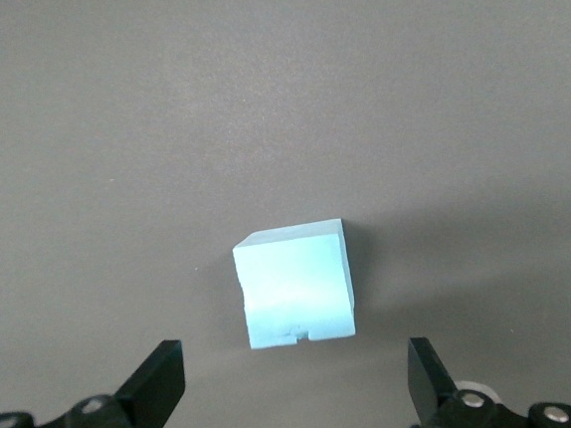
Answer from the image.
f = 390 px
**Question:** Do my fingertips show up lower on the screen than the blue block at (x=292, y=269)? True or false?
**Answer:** True

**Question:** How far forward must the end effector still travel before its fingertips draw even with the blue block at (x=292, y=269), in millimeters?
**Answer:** 52 millimeters

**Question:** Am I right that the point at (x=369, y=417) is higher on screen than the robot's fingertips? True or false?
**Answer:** False

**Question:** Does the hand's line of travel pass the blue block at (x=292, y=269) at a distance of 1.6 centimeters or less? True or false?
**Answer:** False

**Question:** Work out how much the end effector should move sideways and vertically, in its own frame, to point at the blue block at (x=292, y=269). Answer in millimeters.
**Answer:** 5 millimeters left; 30 millimeters up

